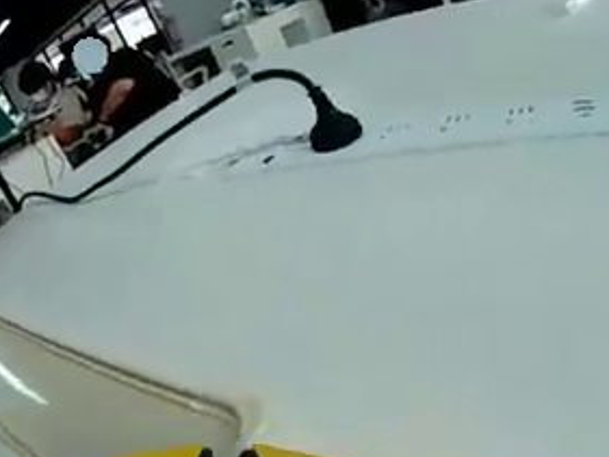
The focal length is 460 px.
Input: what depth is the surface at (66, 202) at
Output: Roughly 49.7 cm from the viewpoint.
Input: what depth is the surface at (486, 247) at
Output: Roughly 16.5 cm from the viewpoint.
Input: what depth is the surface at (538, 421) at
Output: Roughly 10.0 cm from the viewpoint.
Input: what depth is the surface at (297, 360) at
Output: Roughly 15.2 cm from the viewpoint.
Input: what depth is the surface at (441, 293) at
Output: Roughly 15.5 cm from the viewpoint.
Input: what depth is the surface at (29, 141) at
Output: Roughly 170.8 cm from the viewpoint.
